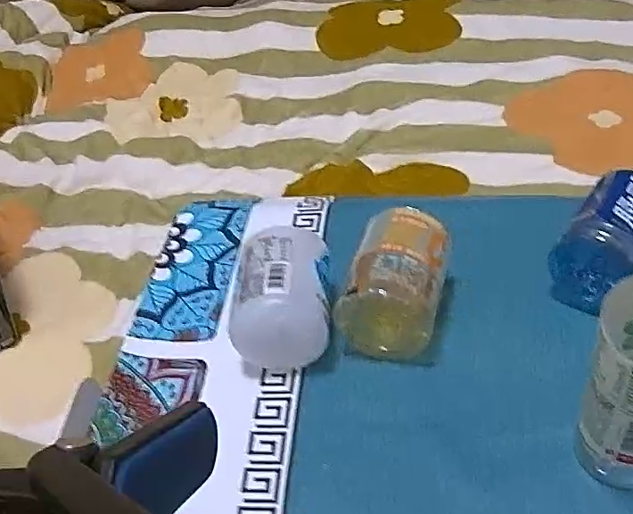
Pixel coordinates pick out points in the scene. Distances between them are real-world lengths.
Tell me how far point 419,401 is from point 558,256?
12.5cm

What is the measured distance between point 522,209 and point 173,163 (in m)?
0.589

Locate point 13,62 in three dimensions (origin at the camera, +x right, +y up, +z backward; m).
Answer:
(-0.646, 0.395, -1.253)

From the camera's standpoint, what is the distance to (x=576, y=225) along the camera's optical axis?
387 mm

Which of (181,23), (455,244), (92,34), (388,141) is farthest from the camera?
(92,34)

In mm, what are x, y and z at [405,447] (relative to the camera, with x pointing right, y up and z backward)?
(48, -106, -360)

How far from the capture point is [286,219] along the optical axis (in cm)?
52.2

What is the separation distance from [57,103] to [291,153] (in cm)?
54.1

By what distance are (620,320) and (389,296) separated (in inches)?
5.27

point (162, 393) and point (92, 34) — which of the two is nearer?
point (162, 393)

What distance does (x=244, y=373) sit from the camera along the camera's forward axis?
0.415m

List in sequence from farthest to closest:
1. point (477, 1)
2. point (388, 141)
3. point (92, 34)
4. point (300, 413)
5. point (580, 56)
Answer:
1. point (92, 34)
2. point (477, 1)
3. point (580, 56)
4. point (388, 141)
5. point (300, 413)

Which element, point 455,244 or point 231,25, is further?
point 231,25

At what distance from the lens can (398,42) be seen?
3.608 feet

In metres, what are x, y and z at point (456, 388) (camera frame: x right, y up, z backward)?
(0.082, -0.078, -0.383)

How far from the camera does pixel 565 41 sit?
1.042 meters

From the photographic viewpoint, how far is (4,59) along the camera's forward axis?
124.7cm

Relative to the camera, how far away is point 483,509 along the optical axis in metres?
0.323

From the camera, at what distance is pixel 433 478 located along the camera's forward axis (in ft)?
1.118

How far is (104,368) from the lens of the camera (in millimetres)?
683

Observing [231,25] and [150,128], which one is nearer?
[150,128]

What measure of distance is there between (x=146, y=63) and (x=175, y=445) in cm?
117.2

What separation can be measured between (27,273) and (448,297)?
0.607 metres
